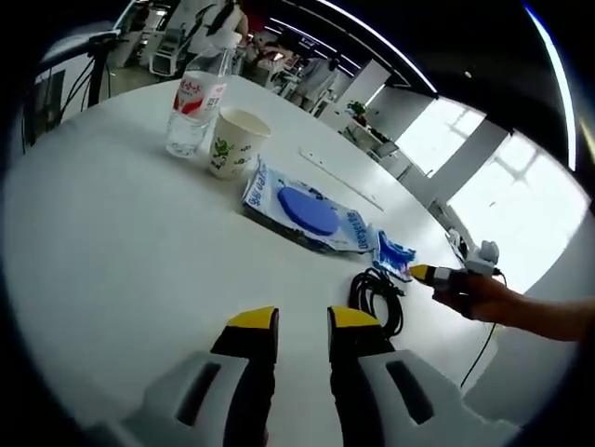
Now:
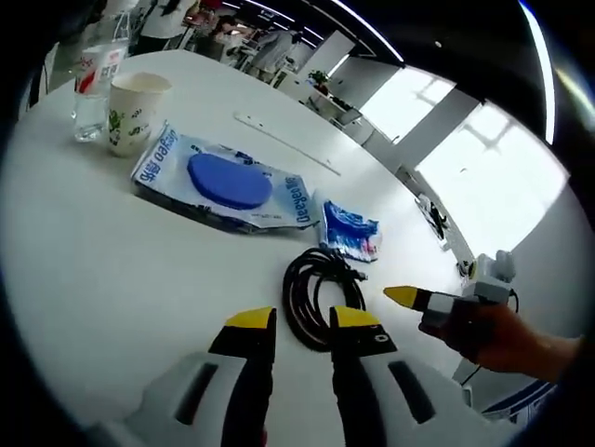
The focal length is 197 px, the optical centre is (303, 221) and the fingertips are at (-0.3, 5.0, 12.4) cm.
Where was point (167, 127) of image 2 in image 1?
[260, 161]
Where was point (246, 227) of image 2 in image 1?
[325, 249]
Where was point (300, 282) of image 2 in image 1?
[359, 295]
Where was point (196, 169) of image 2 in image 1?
[287, 200]
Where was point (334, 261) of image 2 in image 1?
[382, 279]
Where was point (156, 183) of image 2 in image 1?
[262, 208]
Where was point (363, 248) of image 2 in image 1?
[402, 270]
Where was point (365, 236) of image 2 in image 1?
[405, 261]
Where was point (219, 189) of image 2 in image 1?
[305, 218]
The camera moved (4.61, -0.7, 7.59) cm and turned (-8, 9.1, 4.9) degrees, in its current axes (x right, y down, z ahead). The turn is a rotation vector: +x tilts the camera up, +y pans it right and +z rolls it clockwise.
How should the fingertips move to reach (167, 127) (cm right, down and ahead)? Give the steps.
In image 1: (260, 161)
Lens distortion: too large to triangulate
Depth ≈ 17.0 cm
Right of the camera ≈ -16.0 cm
Down from the camera ≈ -11.1 cm
Offset = (right, down, depth) − fingertips = (-16.0, -11.1, 17.0) − (-0.3, 5.0, 12.4) = (-15.7, -16.1, 4.6) cm
Between the fingers? no
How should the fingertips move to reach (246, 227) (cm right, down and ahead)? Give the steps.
In image 1: (325, 249)
Lens distortion: small
Without the rotation = (325, 249) rotated by (8, -9.1, -4.9) degrees = (295, 221)
Shift in x = 295 − 246 = 49 px
Pixels from centre = 295 − 303 = -8 px
Depth = (focal length × move right − pixels from centre × move ahead) ÷ shift = (197 × 4.61 − (-8) × 7.59) ÷ 49 = (908.17 − (-60.72)) ÷ 49 = 968.89 ÷ 49 = 19.8 cm
Right of the camera ≈ -5.9 cm
Down from the camera ≈ 0.6 cm
Offset = (right, down, depth) − fingertips = (-5.9, 0.6, 19.8) − (-0.3, 5.0, 12.4) = (-5.6, -4.4, 7.4) cm
Between the fingers? no
